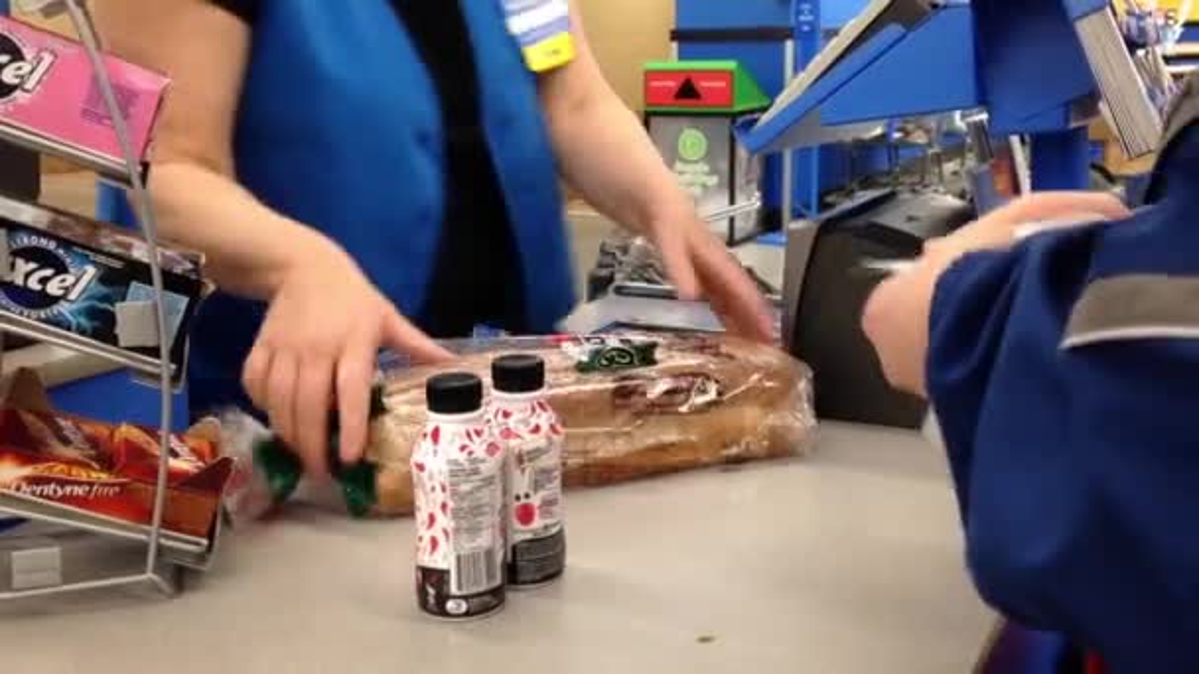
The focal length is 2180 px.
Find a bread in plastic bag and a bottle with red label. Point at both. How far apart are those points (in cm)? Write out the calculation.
Bread in plastic bag: at (592, 404), depth ~ 141.0 cm
Bottle with red label: at (458, 503), depth ~ 118.1 cm
Gap in the image plane ~ 8.5 cm
Depth gap = 141.0 - 118.1 = 22.9 cm
Total distance = sqrt(gap in the image plane**2 + depth gap**2) = sqrt(8.5**2 + 22.9**2) = 24.4 cm
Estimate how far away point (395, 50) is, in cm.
158.7
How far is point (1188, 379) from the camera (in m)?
0.94
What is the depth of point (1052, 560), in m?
0.96
